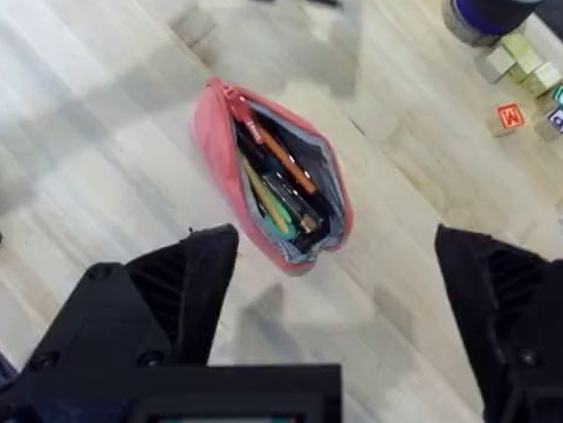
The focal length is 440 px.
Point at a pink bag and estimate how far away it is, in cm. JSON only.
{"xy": [214, 136], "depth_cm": 43.4}
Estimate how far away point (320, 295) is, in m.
0.500
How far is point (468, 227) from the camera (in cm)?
54.2
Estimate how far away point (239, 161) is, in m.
0.425
